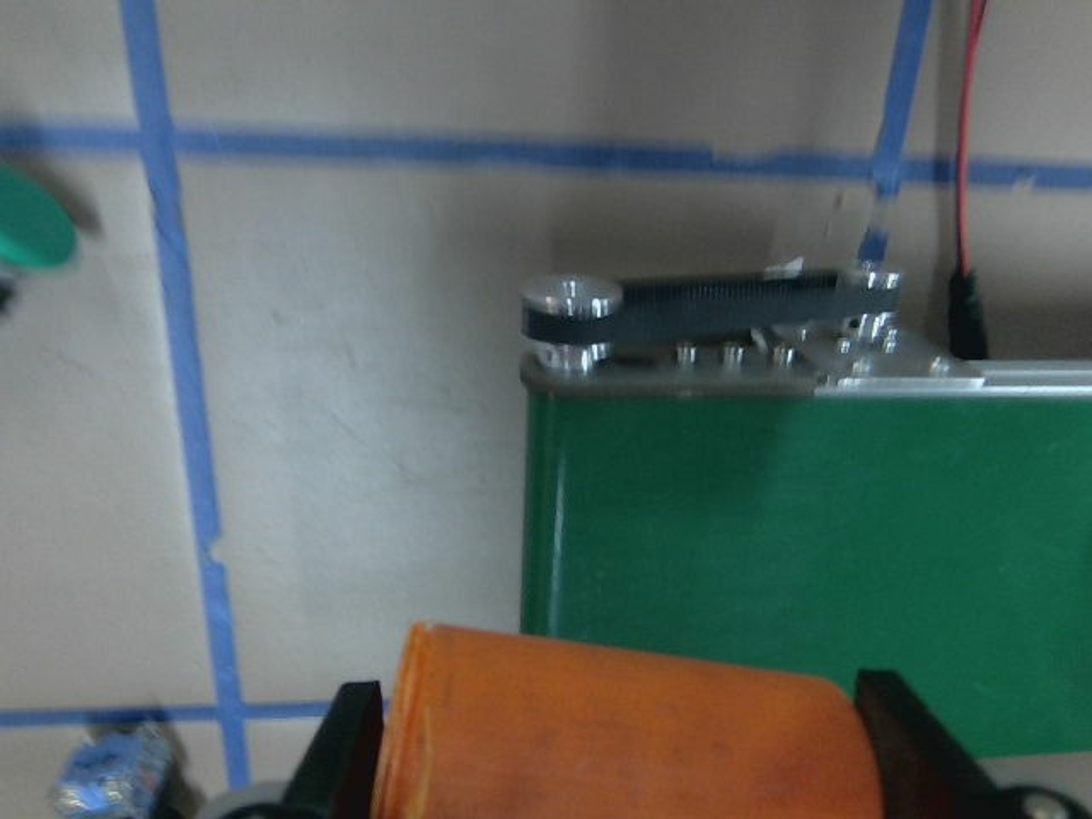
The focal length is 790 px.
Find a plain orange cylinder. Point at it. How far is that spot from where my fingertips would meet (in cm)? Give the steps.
Where the fingertips would meet: at (611, 695), depth ≈ 16.0 cm
Plain orange cylinder: at (509, 726), depth ≈ 12.7 cm
Ahead = object depth - fingertip depth = 12.7 - 16.0 = -3.3 cm
Right of the fingertips ≈ -1.9 cm
Down from the fingertips ≈ -0.7 cm
Distance = √(ahead² + right² + down²) = √((-3.3)² + (-1.9)² + (-0.7)²) = 3.9 cm
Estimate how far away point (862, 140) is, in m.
0.257
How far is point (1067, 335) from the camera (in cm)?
29.5
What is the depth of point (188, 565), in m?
0.305
